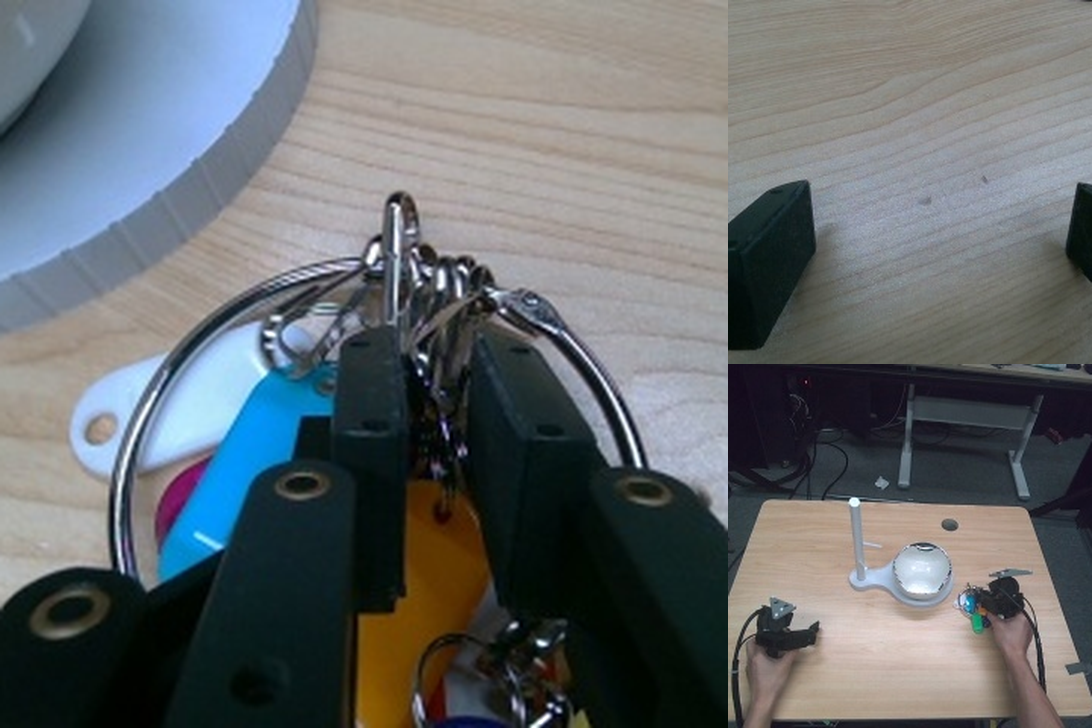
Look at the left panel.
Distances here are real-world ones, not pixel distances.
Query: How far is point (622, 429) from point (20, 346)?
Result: 4.6 inches.
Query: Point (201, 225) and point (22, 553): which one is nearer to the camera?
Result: Point (22, 553).
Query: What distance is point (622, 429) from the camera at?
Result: 4.3 inches.
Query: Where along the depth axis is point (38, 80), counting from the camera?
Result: 4.7 inches.
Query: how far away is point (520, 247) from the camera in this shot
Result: 5.2 inches.
